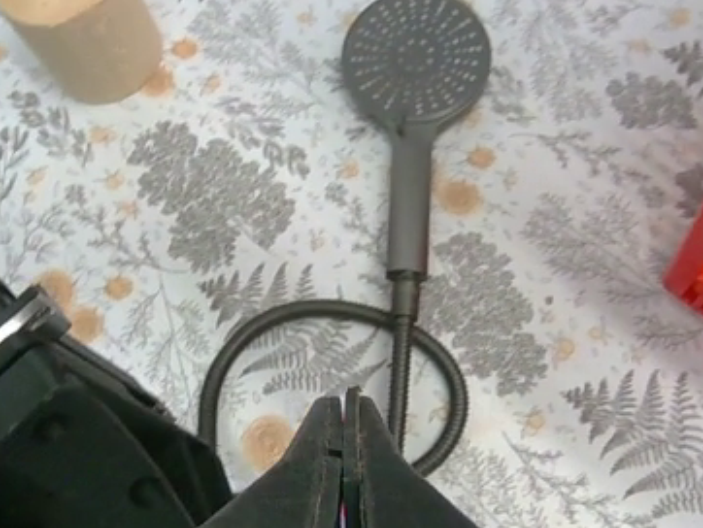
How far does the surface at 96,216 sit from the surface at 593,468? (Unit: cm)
43.1 cm

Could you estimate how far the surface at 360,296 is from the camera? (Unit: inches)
22.9 in

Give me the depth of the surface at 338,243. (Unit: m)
0.598 m

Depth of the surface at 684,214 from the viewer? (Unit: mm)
584 mm

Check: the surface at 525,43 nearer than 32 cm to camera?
No

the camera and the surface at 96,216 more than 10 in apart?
Yes

